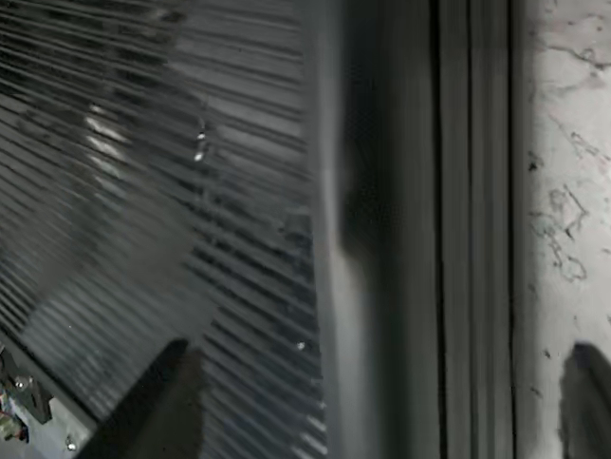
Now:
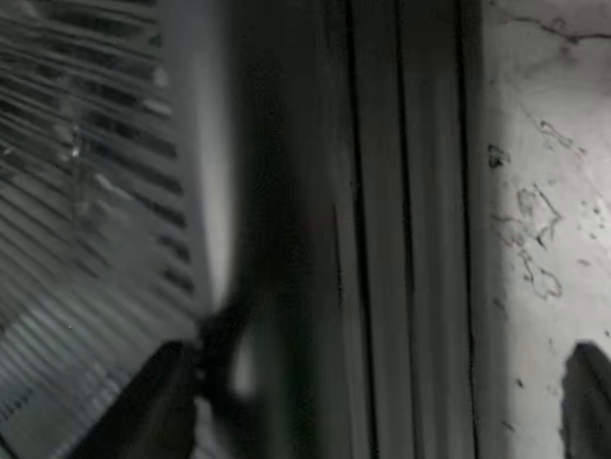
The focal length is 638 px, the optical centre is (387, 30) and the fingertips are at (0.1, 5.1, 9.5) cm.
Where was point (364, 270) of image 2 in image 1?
[441, 255]
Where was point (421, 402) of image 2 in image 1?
[476, 368]
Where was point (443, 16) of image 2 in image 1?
[500, 46]
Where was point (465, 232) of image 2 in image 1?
[509, 224]
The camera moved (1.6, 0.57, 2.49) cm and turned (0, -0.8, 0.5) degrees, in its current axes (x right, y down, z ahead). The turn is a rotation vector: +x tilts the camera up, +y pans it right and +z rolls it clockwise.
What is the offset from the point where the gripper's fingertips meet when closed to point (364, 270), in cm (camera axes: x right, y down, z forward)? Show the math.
In image 1: (441, 255)
Lens distortion: small
Corrected for the turn = (441, 255) rotated by (0, 0.8, -0.5) degrees = (452, 255)
Shift in x = 452 - 364 = 88 px
Pixels from centre = 452 - 387 = 65 px
Depth = (focal length × move right - pixels from centre × move ahead) / shift = (638 × 1.6 - 65 × 2.49) / 88 = (1020.8 - 161.85) / 88 = 858.95 / 88 = 9.8 cm
Right of the camera ≈ -0.3 cm
Down from the camera ≈ 3.4 cm
Offset = (right, down, depth) - fingertips = (-0.3, 3.4, 9.8) - (0.1, 5.1, 9.5) = (-0.4, -1.7, 0.3) cm
Between the fingers? maybe
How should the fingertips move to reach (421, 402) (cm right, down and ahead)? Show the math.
In image 1: (476, 368)
Lens distortion: small
Corrected for the turn = (476, 368) rotated by (0, 0.8, -0.5) degrees = (488, 368)
Shift in x = 488 - 421 = 67 px
Pixels from centre = 488 - 387 = 101 px
Depth = (focal length × move right - pixels from centre × move ahead) / shift = (638 × 1.6 - 101 × 2.49) / 67 = (1020.8 - 251.49) / 67 = 769.31 / 67 = 11.5 cm
Right of the camera ≈ 0.6 cm
Down from the camera ≈ 6.3 cm
Offset = (right, down, depth) - fingertips = (0.6, 6.3, 11.5) - (0.1, 5.1, 9.5) = (0.5, 1.2, 2.0) cm
Between the fingers? no
